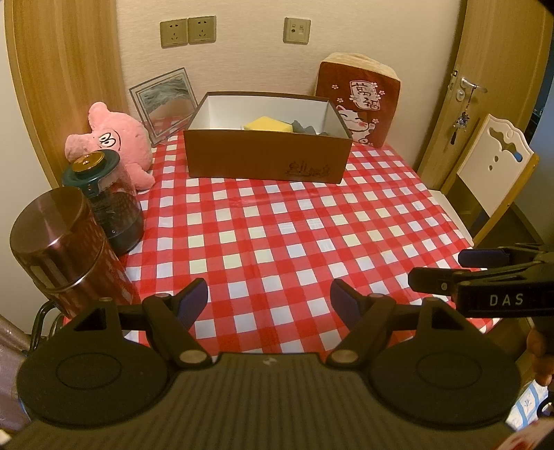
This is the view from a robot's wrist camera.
the red lucky-cat cushion at [364, 100] z distance from camera = 24.3 in
the brown cardboard box at [266, 160]–the green lid at [83, 178] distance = 13.8 in
est. distance the red lucky-cat cushion at [364, 100] to the brown metal tin at [62, 249] = 28.3 in
the brown cardboard box at [266, 160] distance from lens = 20.6 in
the brown metal tin at [62, 249] vs the pink plush toy at [119, 142] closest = The brown metal tin
